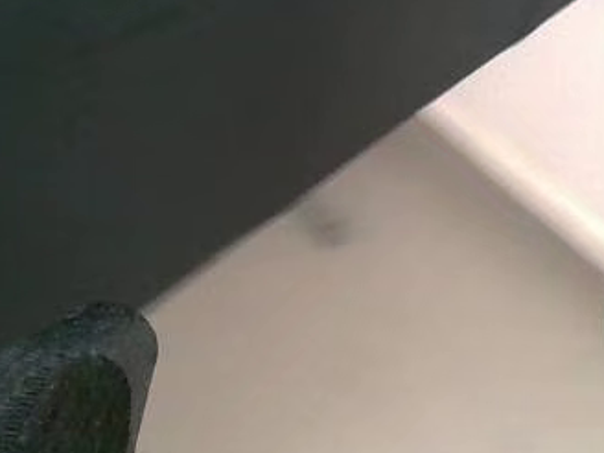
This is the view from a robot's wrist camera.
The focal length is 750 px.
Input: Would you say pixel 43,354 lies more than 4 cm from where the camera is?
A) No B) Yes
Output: B) Yes
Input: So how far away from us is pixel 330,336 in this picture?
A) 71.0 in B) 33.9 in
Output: B) 33.9 in
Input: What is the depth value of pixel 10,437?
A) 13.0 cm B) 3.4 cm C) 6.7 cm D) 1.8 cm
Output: C) 6.7 cm
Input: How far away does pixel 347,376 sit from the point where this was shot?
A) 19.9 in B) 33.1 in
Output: B) 33.1 in
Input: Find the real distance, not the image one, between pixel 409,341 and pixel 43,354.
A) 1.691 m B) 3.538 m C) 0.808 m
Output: C) 0.808 m
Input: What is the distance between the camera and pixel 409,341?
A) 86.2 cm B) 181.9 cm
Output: A) 86.2 cm
